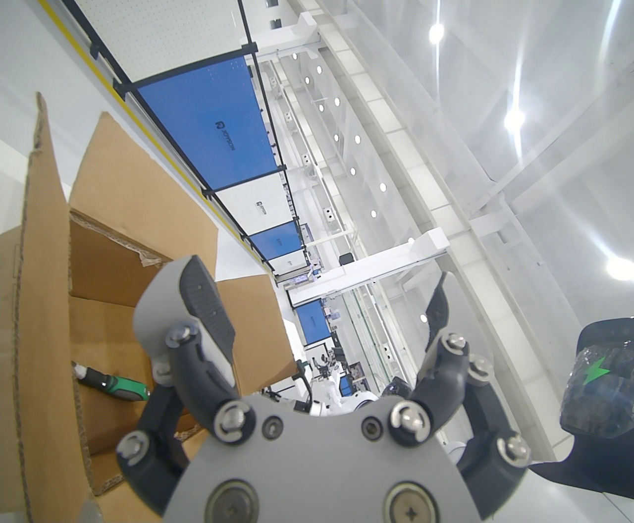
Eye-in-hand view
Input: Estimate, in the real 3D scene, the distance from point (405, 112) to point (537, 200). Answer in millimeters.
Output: 3478 mm
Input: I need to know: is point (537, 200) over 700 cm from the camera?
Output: No
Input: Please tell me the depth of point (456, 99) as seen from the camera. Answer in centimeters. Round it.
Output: 431 cm
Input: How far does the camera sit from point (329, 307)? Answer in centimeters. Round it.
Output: 738 cm
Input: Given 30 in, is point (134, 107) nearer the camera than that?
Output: No
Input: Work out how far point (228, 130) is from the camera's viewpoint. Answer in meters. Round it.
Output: 2.42 m
